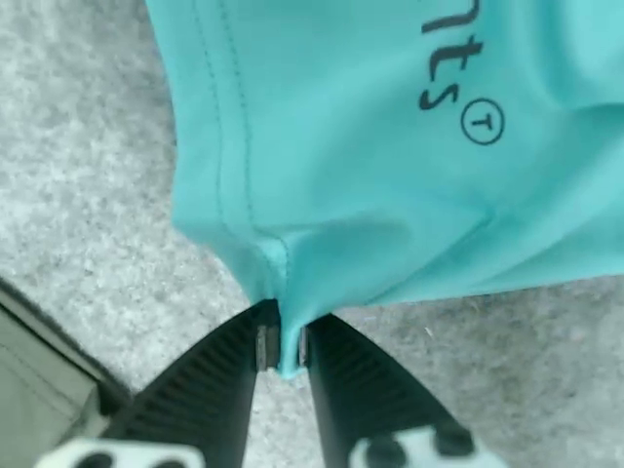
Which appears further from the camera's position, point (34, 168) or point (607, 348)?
point (607, 348)

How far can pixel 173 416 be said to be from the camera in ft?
0.281

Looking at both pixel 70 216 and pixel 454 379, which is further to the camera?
pixel 454 379

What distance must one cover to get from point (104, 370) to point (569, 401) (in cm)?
17.6

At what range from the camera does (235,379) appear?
9.8cm

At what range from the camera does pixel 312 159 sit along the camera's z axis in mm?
106

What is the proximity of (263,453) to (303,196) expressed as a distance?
0.419 feet

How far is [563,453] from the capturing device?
0.200 meters

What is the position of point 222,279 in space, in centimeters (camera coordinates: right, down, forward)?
(-2.2, 1.4, 12.4)

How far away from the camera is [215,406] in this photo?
90mm

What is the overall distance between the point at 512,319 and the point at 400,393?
7.6cm

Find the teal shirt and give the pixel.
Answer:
[390,157]

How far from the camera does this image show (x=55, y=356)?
0.137m

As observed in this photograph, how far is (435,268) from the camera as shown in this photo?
0.125m

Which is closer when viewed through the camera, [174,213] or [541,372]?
[174,213]

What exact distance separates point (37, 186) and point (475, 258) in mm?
114

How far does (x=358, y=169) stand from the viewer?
11.1 cm

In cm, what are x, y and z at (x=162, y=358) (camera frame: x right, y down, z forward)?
(-4.6, 4.2, 14.5)
